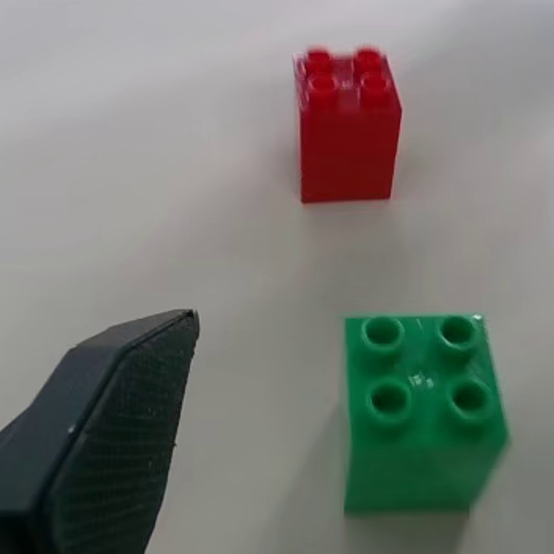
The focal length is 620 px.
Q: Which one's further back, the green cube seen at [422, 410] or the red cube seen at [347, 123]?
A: red cube
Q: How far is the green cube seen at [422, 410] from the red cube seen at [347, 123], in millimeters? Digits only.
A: 105
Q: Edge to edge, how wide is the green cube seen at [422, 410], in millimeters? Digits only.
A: 30
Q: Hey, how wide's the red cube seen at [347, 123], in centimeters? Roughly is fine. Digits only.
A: 3
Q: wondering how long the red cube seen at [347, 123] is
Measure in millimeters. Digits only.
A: 49
